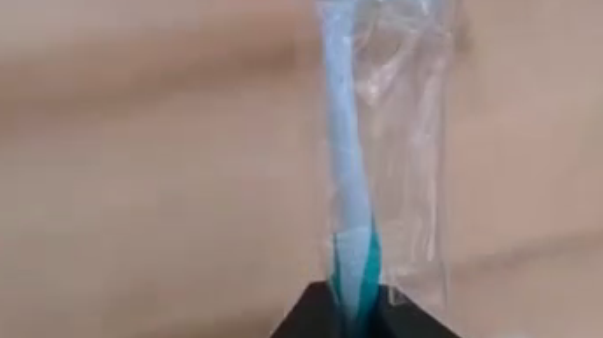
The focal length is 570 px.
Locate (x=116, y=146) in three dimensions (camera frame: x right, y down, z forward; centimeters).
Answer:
(-5.3, -0.6, 16.5)

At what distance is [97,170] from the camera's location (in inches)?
6.38

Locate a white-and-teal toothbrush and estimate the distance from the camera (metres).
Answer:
(344, 118), 0.182 metres

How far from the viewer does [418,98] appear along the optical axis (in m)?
0.192

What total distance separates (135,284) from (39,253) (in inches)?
1.06

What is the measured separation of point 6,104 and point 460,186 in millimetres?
139

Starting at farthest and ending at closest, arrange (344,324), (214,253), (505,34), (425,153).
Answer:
(505,34) → (425,153) → (214,253) → (344,324)

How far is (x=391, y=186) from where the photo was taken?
181 millimetres

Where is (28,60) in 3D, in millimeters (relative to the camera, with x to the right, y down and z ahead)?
(-79, -31, 167)

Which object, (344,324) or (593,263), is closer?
(344,324)

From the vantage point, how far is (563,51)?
8.33 inches

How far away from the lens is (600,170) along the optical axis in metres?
0.200

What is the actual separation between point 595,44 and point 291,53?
11.7 centimetres

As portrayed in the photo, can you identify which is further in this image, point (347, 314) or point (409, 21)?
point (409, 21)

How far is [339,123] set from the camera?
181mm

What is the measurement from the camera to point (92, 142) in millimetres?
164

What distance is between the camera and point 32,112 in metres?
0.163

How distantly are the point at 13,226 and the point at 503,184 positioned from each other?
0.494 ft
